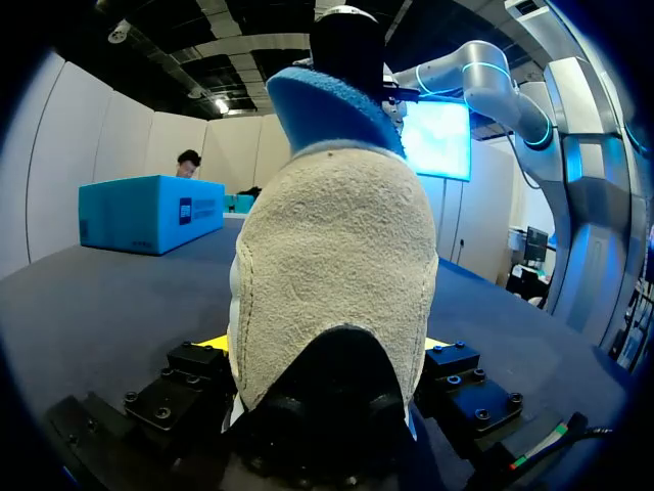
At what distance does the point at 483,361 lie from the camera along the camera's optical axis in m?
0.13

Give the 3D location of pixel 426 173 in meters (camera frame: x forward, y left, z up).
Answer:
(1.461, -0.781, 0.593)

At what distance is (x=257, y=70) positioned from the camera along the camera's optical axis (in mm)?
2757

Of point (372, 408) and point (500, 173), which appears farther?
point (500, 173)

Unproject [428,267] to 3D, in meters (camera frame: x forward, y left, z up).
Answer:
(0.064, -0.033, -0.005)

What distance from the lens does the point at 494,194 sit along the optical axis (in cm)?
200.3

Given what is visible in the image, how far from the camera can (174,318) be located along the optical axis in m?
0.15

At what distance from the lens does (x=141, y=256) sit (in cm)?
28.3

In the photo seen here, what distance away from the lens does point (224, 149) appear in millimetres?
2293

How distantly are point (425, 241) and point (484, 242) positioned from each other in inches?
112.05

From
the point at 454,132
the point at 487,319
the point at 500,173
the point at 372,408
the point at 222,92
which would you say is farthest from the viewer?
the point at 222,92

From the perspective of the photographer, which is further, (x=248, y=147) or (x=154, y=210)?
(x=248, y=147)

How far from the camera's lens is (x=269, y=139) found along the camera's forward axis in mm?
2227

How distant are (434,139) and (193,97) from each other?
4.91 metres

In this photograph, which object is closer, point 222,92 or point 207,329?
point 207,329

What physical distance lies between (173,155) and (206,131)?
0.60 m

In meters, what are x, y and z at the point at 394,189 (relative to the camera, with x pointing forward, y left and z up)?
(0.061, -0.021, 0.018)

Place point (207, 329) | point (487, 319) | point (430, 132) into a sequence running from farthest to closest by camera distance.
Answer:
point (430, 132)
point (487, 319)
point (207, 329)

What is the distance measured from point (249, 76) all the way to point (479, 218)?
4.47m

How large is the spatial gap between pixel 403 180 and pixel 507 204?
10.075 ft

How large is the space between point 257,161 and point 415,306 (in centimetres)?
260.9

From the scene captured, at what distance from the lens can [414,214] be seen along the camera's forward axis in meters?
0.06

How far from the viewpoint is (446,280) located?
0.34 metres
